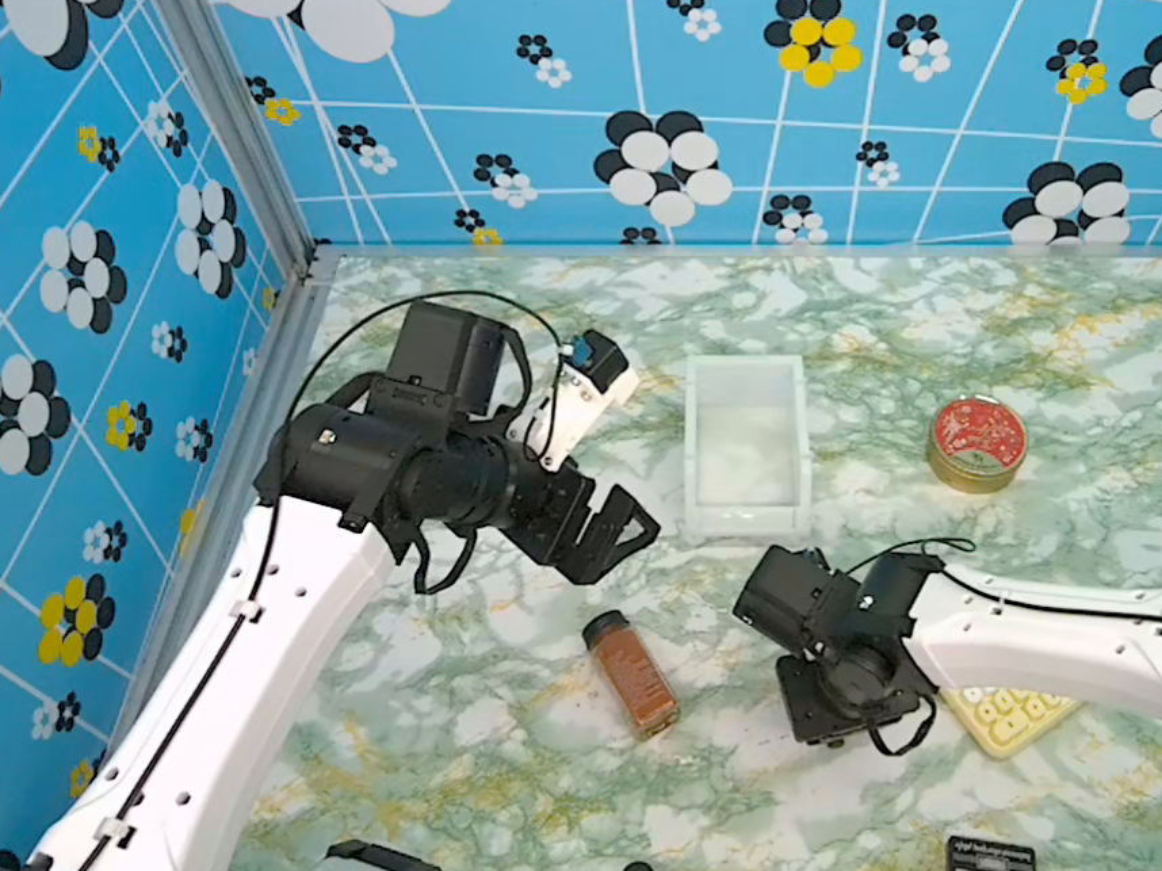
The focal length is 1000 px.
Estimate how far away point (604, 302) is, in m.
1.18
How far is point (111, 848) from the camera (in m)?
0.40
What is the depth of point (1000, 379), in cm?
110.6
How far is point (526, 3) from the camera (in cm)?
101.4
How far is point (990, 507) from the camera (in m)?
1.00
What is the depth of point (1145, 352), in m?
1.13
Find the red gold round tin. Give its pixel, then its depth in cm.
(975, 444), 100.4 cm
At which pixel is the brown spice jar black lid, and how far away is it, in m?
(650, 710), 0.841 m
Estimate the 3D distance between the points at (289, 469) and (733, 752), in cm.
51.4
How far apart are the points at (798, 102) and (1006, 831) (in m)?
0.74
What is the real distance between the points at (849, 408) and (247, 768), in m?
0.75
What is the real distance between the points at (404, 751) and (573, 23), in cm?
71.5
